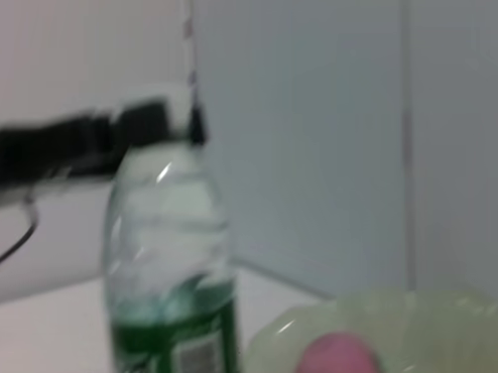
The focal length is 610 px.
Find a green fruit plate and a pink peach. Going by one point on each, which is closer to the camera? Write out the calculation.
Green fruit plate: at (454, 324), depth ≈ 46.7 cm
Pink peach: at (342, 367), depth ≈ 39.2 cm
Depths: 39.2 < 46.7
Closer to the camera: pink peach
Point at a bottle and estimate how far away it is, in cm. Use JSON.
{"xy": [166, 302], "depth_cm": 28.2}
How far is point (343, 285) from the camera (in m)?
0.62
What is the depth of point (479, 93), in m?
0.46
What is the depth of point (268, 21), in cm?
66.7
